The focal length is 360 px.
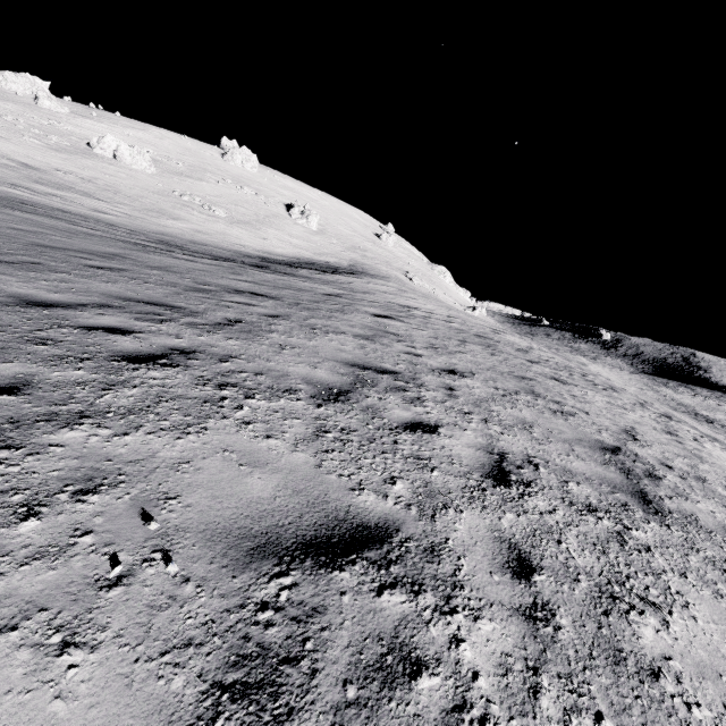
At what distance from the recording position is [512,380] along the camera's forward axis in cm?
920

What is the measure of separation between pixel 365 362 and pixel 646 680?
16.6 feet

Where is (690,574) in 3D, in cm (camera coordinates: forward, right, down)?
(327, 295, 191)

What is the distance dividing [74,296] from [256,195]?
2436 inches

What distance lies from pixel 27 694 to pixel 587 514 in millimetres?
4266

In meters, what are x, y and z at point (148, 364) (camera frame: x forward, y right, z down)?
(3.91, -2.31, 0.02)

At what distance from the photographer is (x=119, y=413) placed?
2.90 metres

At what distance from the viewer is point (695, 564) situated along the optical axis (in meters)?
3.47

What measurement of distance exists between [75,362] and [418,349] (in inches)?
277

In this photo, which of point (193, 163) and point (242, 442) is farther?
point (193, 163)

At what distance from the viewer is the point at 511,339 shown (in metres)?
19.4

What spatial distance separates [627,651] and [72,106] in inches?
3372

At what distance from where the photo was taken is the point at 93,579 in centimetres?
164

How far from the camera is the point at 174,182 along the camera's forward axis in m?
47.3

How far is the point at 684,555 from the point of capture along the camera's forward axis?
141 inches

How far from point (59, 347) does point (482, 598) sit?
4440 millimetres

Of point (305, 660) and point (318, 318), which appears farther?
point (318, 318)

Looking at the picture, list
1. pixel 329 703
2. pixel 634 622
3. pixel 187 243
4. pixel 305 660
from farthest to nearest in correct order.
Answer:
1. pixel 187 243
2. pixel 634 622
3. pixel 305 660
4. pixel 329 703

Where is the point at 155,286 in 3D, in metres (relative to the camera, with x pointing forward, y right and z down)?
(7.90, -4.50, -1.67)

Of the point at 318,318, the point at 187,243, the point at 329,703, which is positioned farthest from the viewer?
the point at 187,243

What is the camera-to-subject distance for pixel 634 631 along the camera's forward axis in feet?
7.86

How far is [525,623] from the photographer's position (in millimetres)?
2172

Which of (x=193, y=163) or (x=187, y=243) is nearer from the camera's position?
(x=187, y=243)
